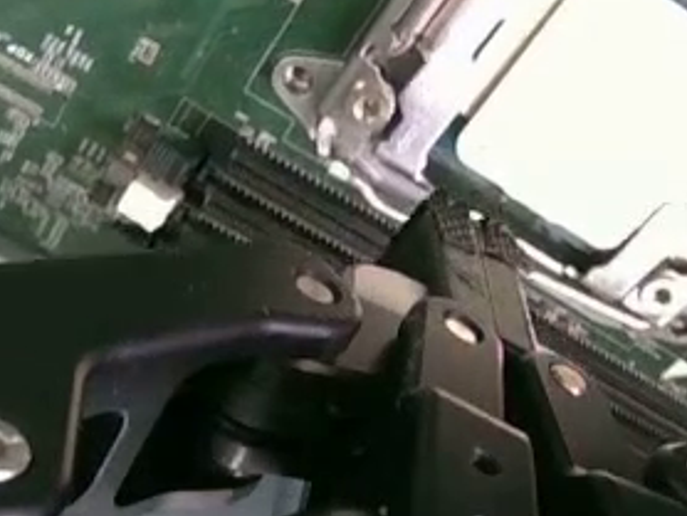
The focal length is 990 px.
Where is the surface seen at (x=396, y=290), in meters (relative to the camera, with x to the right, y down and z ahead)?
(0.007, 0.004, 0.129)

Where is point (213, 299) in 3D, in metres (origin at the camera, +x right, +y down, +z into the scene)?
(-0.013, 0.004, 0.100)

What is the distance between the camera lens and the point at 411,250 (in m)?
0.151

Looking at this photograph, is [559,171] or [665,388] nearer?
[559,171]

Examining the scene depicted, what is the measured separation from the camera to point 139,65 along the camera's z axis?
182mm

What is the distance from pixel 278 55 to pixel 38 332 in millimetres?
105

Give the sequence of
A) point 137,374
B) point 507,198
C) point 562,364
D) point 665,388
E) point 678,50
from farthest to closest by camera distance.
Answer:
1. point 665,388
2. point 507,198
3. point 678,50
4. point 562,364
5. point 137,374

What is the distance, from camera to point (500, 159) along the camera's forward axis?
0.177 m

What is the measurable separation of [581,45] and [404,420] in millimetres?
92

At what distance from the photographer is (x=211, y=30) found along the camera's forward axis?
0.178m

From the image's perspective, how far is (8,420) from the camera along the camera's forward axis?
7.3cm

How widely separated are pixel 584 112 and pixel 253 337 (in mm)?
93

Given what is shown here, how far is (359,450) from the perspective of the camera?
0.107 m

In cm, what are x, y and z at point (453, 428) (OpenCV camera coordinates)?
(1.1, 1.7, 9.4)

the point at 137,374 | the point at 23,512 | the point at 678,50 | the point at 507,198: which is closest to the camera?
the point at 23,512

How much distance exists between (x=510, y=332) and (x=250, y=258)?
0.038 metres

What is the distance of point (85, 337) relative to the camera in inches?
3.38

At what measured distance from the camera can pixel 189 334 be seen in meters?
0.094

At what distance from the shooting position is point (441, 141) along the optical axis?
180 mm

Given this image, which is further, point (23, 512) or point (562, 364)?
point (562, 364)

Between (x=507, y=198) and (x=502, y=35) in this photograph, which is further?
(x=507, y=198)

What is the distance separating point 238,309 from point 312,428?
19mm
